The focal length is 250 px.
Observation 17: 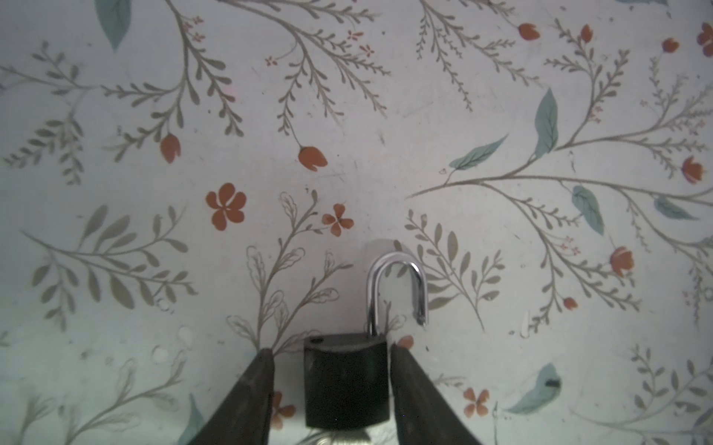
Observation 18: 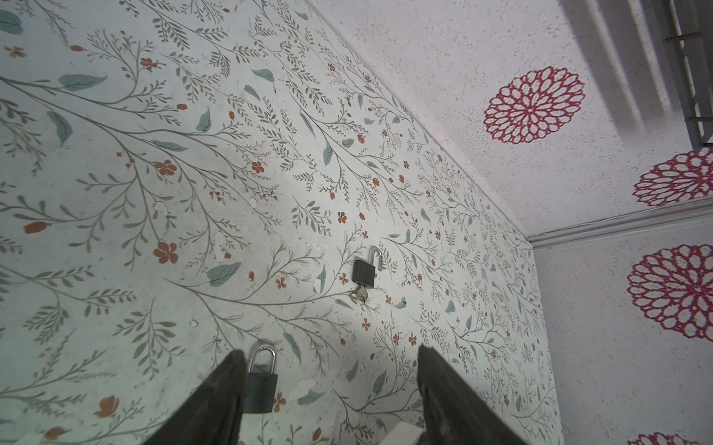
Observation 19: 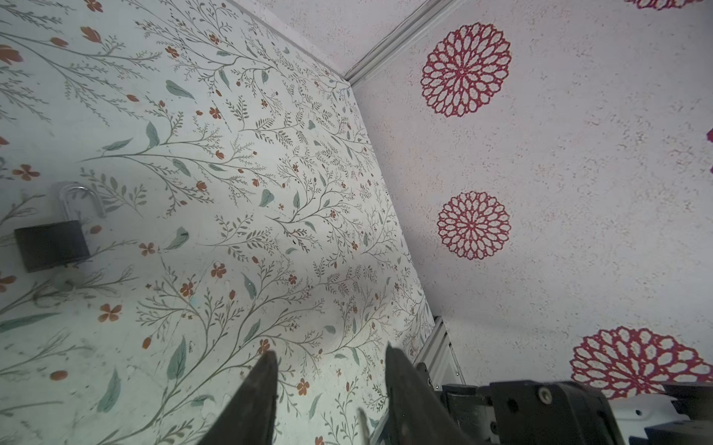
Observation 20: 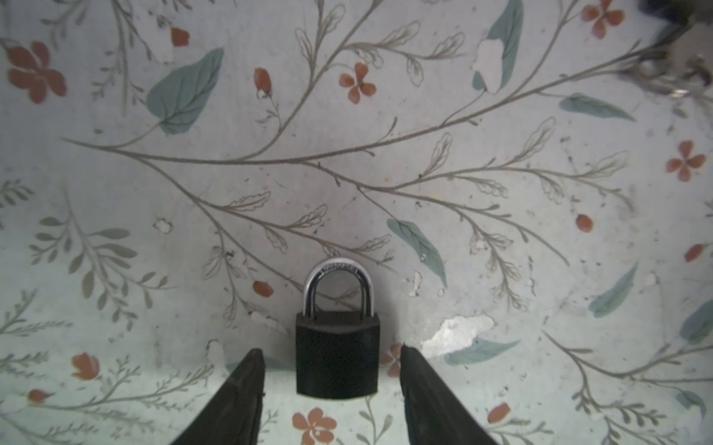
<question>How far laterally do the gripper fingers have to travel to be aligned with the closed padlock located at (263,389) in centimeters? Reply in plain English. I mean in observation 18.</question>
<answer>6.2 cm left.</answer>
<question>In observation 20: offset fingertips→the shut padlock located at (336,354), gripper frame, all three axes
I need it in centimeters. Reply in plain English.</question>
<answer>It needs 0.1 cm right, 0.5 cm up and 0.0 cm back.</answer>
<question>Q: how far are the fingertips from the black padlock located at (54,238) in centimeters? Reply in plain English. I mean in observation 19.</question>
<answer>About 22.4 cm.</answer>
